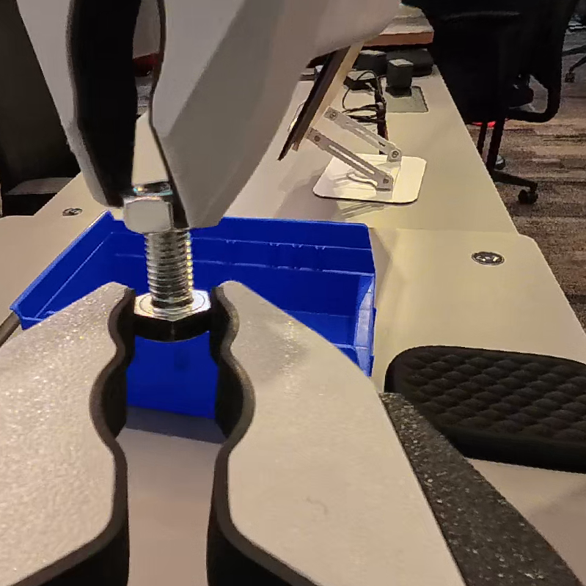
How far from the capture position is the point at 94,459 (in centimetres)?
7.6

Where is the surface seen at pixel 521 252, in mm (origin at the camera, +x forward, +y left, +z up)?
(795, -259, 44)

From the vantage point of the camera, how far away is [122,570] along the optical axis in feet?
0.236

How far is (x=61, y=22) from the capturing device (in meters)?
0.106

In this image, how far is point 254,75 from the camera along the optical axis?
0.094m

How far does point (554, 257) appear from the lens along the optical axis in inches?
92.87

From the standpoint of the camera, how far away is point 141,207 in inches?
4.40

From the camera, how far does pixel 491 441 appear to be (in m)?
0.480

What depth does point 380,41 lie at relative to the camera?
186.9cm

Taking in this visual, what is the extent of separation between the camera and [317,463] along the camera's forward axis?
0.272ft
